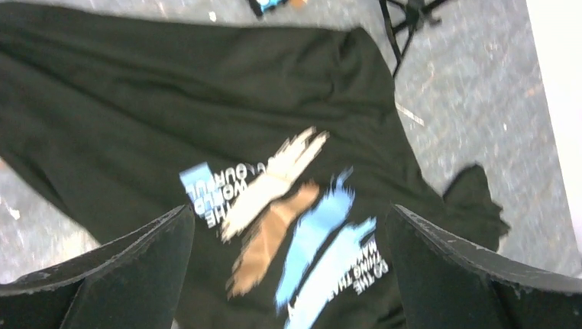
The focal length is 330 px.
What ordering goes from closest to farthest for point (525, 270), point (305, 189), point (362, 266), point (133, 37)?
1. point (525, 270)
2. point (133, 37)
3. point (305, 189)
4. point (362, 266)

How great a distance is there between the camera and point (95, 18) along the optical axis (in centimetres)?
32.7

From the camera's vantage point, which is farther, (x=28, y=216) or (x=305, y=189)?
(x=305, y=189)

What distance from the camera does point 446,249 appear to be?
0.092 metres

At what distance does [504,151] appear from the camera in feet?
1.945

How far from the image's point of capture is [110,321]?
0.262 feet

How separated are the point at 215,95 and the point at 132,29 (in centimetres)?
10.5

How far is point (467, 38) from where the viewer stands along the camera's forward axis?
0.573m

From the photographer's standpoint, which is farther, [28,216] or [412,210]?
[412,210]

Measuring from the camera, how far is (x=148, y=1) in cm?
36.5

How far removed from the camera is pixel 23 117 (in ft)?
0.986

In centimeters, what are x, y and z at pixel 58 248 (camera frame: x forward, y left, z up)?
(31.4, 22.3, -8.1)

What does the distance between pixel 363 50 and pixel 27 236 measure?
0.432m

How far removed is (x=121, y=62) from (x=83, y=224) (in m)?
0.165

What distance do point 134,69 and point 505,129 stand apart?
61.1 cm

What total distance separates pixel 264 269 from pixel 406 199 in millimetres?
235

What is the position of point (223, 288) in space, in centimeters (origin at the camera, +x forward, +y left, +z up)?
(34.9, 7.2, -13.2)

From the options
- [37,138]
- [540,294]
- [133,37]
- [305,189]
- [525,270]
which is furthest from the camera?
[305,189]

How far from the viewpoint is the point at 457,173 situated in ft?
1.766

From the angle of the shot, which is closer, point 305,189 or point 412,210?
point 305,189

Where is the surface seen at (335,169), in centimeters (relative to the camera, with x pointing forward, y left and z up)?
(44.0, -6.0, -0.7)

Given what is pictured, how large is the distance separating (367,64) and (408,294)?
1.250 ft

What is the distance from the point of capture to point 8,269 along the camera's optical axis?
11.73 inches
